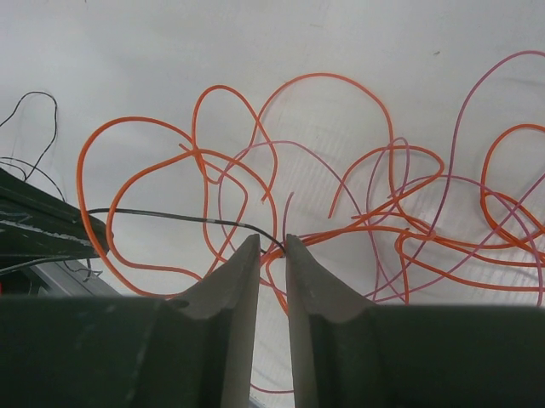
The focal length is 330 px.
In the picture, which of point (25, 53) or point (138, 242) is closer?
point (138, 242)

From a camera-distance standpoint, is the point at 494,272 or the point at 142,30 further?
the point at 142,30

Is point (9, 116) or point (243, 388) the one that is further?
point (9, 116)

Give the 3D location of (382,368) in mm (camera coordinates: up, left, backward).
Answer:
(-15, -10, -30)

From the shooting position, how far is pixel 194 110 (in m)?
0.29

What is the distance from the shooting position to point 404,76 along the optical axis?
21.5cm

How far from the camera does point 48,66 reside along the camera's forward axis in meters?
0.41

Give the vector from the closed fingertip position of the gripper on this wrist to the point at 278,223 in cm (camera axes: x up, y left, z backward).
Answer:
(0.3, -0.2, -9.6)

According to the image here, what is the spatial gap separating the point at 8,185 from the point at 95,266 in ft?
0.79

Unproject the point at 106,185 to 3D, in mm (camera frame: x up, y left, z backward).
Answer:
(18, 175, -339)

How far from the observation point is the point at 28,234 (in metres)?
0.14

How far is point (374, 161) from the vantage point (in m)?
0.22

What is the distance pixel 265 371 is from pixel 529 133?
22.7 centimetres

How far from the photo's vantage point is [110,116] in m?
0.35

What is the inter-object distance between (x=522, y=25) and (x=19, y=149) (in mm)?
531

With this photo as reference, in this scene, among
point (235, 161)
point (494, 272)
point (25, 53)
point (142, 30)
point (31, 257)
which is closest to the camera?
point (31, 257)

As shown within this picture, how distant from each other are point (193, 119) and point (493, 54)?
0.22m

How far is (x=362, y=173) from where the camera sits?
0.22 meters

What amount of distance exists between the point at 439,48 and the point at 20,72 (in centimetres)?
50.8

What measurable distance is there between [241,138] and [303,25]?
9.7cm

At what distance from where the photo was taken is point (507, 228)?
0.591 ft

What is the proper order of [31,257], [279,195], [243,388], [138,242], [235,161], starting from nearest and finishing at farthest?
1. [243,388]
2. [31,257]
3. [279,195]
4. [235,161]
5. [138,242]

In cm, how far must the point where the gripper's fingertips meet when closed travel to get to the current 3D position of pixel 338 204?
8.9

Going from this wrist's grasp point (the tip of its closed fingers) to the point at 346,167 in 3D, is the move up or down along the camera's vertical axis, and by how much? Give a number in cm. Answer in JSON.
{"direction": "up", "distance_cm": 4.2}

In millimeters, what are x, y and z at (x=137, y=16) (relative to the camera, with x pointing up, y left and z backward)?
(193, 144, -340)

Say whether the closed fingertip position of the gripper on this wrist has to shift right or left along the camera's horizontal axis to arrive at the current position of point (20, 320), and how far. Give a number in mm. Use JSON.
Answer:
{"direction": "left", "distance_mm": 24}

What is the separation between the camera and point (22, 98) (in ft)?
1.42
